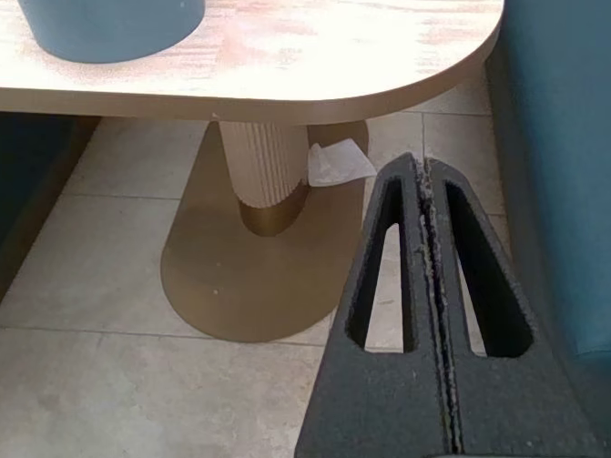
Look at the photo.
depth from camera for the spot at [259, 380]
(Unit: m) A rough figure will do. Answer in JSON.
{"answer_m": 1.00}

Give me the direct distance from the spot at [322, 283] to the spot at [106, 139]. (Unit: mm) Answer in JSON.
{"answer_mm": 637}

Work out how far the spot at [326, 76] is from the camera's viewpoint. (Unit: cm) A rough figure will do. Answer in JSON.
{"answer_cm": 38}

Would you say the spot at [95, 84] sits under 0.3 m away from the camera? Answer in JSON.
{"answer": false}

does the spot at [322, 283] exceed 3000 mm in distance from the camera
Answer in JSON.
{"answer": false}

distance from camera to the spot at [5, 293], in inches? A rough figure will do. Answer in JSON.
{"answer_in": 44}

